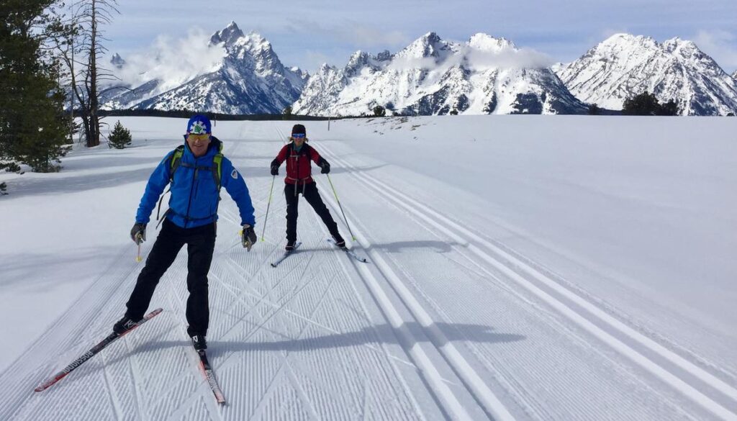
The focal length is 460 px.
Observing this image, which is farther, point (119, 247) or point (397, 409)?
point (119, 247)

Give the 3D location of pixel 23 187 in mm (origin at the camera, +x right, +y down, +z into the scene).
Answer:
(-9730, -649, 12961)

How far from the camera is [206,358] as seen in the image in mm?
4102

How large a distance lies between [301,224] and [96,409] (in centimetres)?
579

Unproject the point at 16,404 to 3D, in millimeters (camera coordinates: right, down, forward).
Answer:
(-2675, 1475, 3490)

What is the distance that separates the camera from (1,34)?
11.5 metres

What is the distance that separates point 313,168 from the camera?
57.8 feet

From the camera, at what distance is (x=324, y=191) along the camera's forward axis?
40.5 feet

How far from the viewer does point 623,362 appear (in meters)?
4.34

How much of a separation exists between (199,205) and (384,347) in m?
2.20

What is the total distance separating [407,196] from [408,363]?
8.10 meters

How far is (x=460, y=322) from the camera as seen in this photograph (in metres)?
5.03

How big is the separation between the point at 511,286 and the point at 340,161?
554 inches

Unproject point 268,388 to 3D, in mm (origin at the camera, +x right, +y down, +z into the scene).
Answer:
(-833, 1474, 3812)

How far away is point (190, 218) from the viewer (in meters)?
4.15

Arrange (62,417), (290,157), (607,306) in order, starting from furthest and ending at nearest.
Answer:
(290,157), (607,306), (62,417)

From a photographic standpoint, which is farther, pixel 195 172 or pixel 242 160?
pixel 242 160

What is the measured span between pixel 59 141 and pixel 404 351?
12.9 m

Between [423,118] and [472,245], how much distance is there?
99.3ft

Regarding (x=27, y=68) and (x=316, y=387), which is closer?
(x=316, y=387)

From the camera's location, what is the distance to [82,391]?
12.1 feet

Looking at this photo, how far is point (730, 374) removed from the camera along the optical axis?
4.16 metres

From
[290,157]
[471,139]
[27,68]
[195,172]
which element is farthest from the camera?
[471,139]
